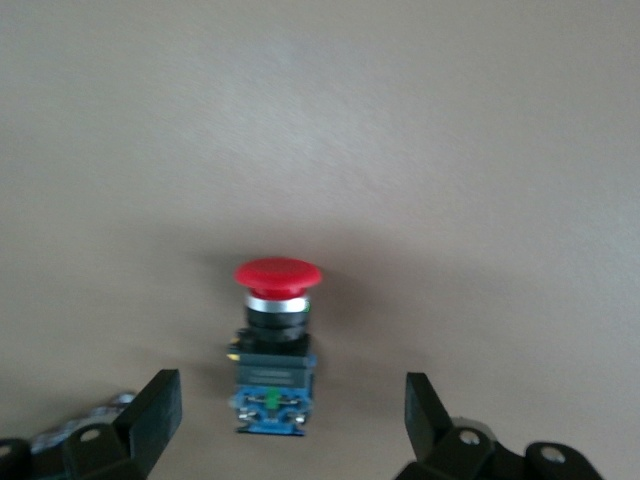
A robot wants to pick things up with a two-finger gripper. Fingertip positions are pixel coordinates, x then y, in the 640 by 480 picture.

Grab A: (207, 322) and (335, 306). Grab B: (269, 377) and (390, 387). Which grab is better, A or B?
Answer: A

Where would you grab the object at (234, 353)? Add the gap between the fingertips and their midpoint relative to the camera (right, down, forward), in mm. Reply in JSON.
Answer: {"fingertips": [[214, 335], [337, 342]], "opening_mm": 62, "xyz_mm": [-23, 49, 194]}

